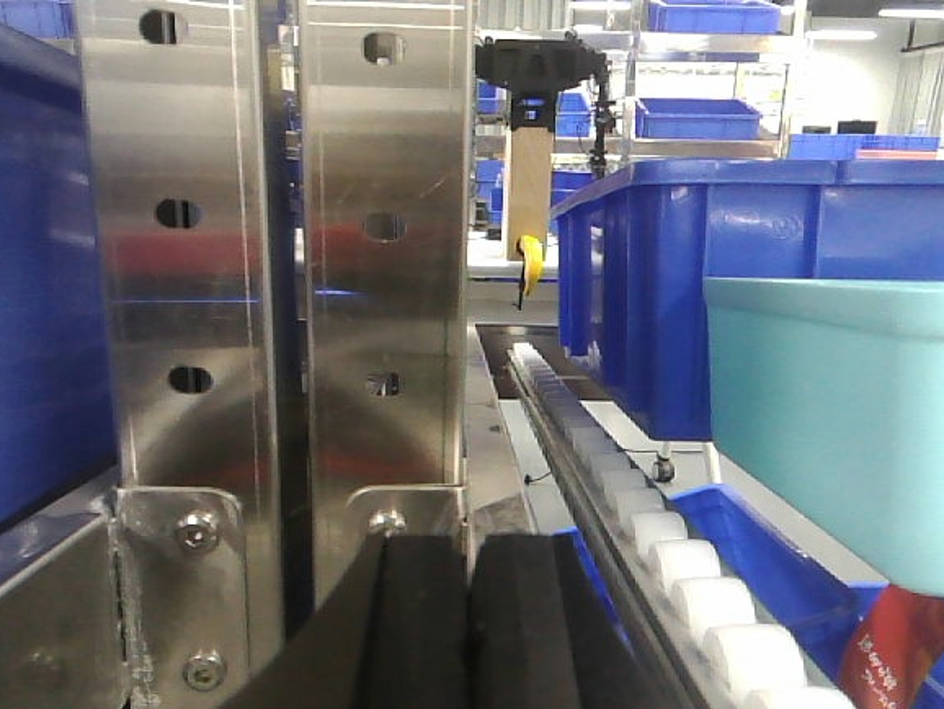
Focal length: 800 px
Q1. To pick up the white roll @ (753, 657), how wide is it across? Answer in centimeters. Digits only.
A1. 2.9

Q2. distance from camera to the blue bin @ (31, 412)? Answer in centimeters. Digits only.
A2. 26.8

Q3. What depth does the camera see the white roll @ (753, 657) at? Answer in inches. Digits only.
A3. 10.7

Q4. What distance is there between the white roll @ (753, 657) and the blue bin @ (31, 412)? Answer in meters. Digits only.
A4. 0.253

